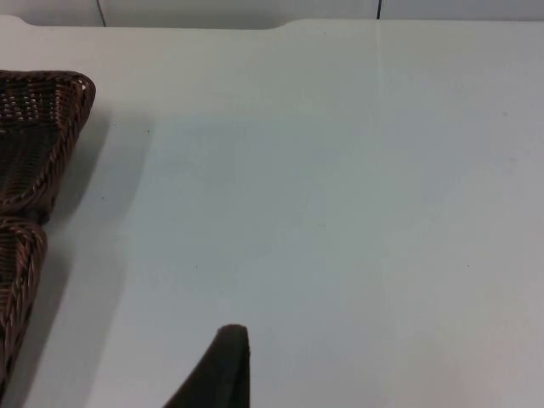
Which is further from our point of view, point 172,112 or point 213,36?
point 213,36

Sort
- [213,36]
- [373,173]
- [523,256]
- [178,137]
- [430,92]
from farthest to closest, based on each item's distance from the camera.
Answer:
[213,36]
[430,92]
[178,137]
[373,173]
[523,256]

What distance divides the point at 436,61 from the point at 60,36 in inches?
20.08

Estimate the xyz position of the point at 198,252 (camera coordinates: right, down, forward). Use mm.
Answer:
(-67, 31, 481)

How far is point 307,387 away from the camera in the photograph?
0.395m

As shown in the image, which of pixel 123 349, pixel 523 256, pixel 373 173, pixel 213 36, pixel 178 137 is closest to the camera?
pixel 123 349

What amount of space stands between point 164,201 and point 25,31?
0.405 m

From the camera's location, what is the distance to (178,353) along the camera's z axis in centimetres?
41.6

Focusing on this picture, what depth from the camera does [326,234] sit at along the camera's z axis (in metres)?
0.490

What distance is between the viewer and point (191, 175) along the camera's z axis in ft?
1.791

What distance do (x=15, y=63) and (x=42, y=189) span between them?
0.334 metres

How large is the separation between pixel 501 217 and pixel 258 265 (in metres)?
0.237

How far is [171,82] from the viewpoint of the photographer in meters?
0.653

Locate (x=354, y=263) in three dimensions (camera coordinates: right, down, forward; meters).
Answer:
(0.075, 0.041, 0.467)

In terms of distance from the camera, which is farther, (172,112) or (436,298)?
(172,112)

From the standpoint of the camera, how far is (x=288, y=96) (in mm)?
629

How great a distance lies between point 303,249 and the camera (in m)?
0.479

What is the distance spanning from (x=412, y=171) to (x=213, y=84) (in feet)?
0.890

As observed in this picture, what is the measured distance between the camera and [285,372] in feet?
1.321

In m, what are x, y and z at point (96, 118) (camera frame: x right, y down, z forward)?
(-0.204, -0.117, 0.611)

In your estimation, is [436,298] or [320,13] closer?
[436,298]

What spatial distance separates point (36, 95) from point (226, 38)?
27.3 cm

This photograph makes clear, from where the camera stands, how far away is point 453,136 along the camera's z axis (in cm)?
57.3
